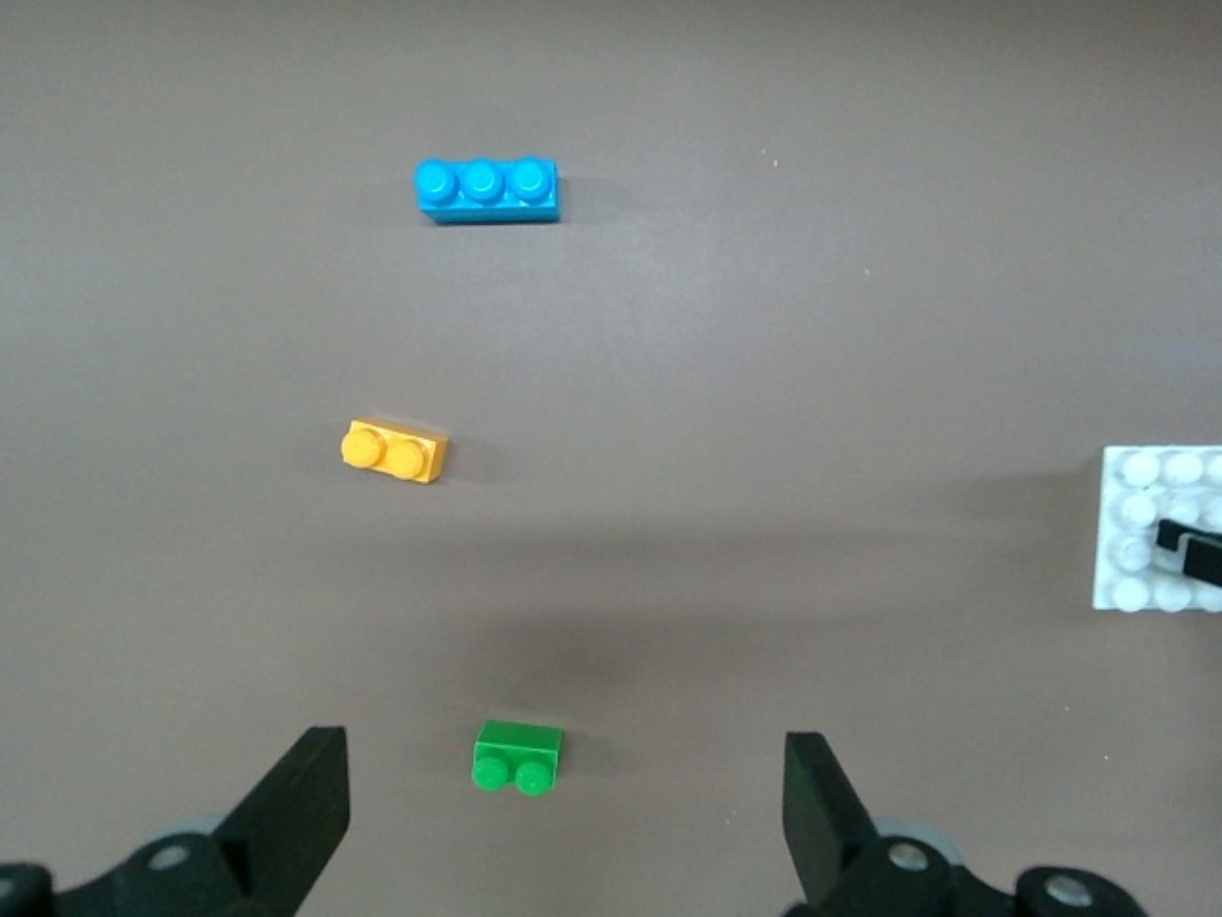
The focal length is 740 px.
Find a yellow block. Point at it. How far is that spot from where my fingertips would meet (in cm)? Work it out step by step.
Where the fingertips would meet: pixel (570, 746), depth ~ 16.4 cm
Yellow block: pixel (396, 451), depth ~ 51.5 cm
Forward = object depth - fingertip depth = 51.5 - 16.4 = 35.1 cm
Right of the fingertips ~ -14.3 cm
Down from the fingertips ~ -7.3 cm
Distance = sqrt(forward**2 + right**2 + down**2) = sqrt(35.1**2 + (-14.3)**2 + (-7.3)**2) = 38.6 cm
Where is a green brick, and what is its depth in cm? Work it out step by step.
Position in the image: (520, 755)
Edges: (474, 753), (560, 764)
Size in the image = sqrt((560 - 474)**2 + (764 - 753)**2) = 87 px
Physical size ~ 6.4 cm
Depth = focal length * physical size / size in the image = 740 * 6.4 / 87 = 54.4 cm
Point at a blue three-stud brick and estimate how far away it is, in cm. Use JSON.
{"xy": [491, 190], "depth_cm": 49.1}
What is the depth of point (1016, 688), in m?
0.58
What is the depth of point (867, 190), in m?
0.54
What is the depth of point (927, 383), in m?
0.56
